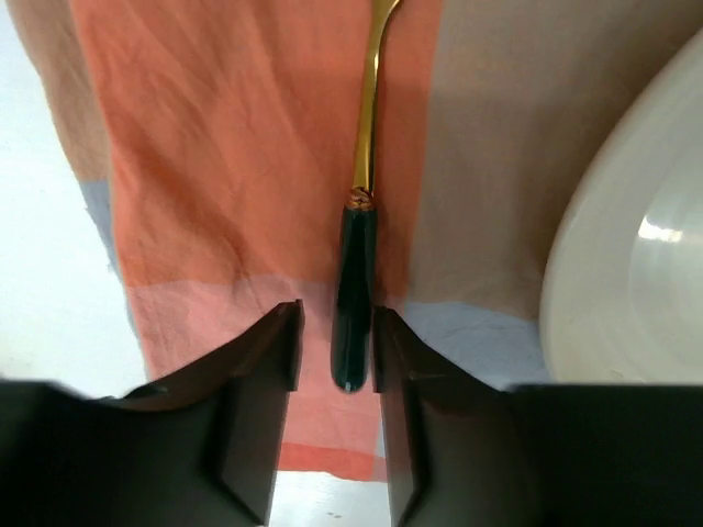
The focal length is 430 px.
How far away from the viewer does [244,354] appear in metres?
0.10

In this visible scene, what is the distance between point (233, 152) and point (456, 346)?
0.11 metres

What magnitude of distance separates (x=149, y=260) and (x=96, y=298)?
6.6cm

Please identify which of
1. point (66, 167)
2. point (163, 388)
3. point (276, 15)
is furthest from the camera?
point (66, 167)

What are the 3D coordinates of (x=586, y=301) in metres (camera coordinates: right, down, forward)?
(0.076, 0.011, 0.138)

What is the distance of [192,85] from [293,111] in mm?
27

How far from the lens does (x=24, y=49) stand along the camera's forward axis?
12.5 cm

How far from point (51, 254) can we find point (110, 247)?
0.03 meters

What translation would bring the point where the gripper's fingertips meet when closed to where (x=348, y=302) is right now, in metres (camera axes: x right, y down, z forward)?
(0.005, -0.005, -0.003)

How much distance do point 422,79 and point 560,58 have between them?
32 millimetres

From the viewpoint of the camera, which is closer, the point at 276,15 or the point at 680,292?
the point at 276,15

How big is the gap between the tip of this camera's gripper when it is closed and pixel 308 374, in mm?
48

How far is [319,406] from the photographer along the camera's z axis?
19.9 centimetres

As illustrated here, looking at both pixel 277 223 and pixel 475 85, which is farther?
pixel 277 223

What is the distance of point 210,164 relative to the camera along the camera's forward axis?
124 millimetres

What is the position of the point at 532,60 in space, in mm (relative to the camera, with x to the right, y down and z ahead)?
(42, -48, 100)

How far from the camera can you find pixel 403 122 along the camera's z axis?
114 millimetres

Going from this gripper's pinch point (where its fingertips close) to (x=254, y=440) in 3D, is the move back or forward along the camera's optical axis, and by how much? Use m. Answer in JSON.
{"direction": "back", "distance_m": 0.057}

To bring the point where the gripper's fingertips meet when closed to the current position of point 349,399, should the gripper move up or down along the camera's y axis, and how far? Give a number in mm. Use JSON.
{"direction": "down", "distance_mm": 43}

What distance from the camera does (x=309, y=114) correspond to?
0.375 feet

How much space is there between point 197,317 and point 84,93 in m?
0.08

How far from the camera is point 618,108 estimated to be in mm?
103

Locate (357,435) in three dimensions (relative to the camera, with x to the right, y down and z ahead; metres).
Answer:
(0.003, 0.082, 0.211)

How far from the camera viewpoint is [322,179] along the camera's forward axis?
0.13 meters

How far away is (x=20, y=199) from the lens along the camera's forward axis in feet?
0.53

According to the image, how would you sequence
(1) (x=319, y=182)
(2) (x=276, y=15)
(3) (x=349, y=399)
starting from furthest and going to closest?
(3) (x=349, y=399), (1) (x=319, y=182), (2) (x=276, y=15)

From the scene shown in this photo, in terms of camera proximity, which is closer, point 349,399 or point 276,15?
point 276,15
